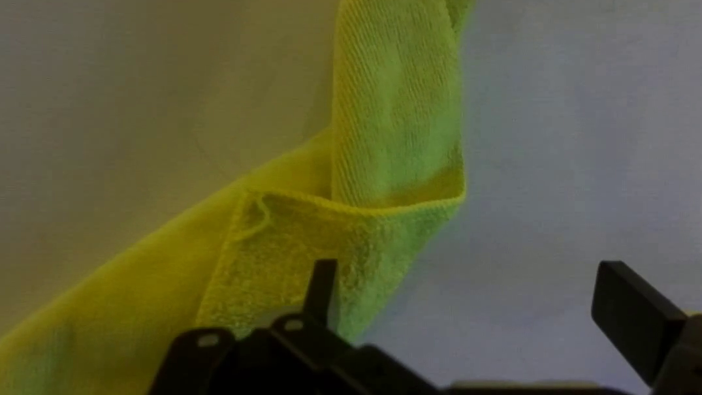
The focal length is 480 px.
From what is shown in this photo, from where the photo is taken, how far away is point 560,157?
9.41 inches

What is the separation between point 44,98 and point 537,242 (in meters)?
0.242

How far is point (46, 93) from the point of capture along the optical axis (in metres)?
0.222

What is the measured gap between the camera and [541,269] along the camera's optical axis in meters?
0.242

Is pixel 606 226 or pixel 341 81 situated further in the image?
pixel 606 226

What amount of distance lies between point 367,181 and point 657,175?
16.3cm

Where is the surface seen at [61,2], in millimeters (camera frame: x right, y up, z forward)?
(-126, 85, 220)

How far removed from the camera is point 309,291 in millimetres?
133

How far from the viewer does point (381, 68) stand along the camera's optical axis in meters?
0.187

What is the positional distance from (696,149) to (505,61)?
11.3 centimetres

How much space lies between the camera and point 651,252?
0.804ft

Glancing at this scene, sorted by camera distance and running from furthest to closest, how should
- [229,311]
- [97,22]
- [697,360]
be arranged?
1. [97,22]
2. [229,311]
3. [697,360]

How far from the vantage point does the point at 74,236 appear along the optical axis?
0.226 meters

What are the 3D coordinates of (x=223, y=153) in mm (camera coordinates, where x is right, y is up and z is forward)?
(-59, 21, 228)

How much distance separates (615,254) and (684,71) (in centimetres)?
10.1

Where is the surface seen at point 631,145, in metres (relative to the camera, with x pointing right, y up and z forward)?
(0.145, 0.027, 0.241)

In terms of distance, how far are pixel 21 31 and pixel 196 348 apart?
191 millimetres

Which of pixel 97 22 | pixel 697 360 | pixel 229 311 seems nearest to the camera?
pixel 697 360

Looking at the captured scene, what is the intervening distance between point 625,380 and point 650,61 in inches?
6.62

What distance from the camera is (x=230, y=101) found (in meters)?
0.227

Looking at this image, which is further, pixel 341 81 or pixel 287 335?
pixel 341 81

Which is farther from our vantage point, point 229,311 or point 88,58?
point 88,58

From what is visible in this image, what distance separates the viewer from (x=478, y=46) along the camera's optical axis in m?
0.233
